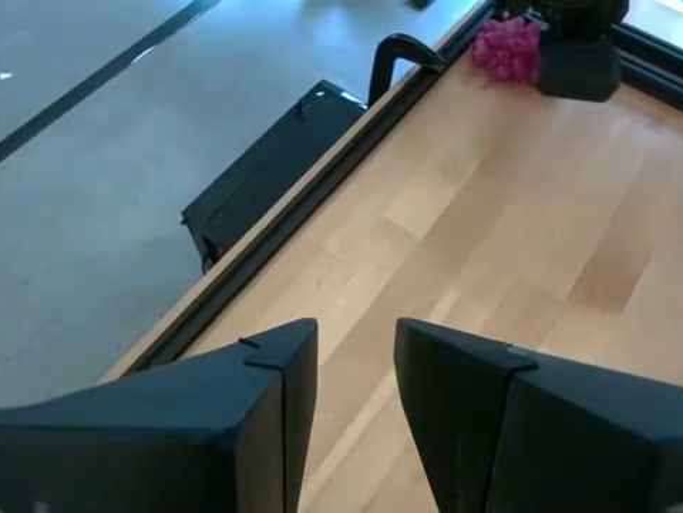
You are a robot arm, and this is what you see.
- depth separation the point at (216, 466) to the point at (525, 342): 37.7 cm
- the point at (312, 103) camera distance: 102.2 cm
- distance the point at (135, 133) to the point at (525, 342): 150.2 cm
- the point at (115, 295) distance to camera: 125.0 cm
- deeper object, the point at (394, 470) vs the point at (135, 133): the point at (135, 133)
- the point at (665, 322) camera distance: 43.6 cm
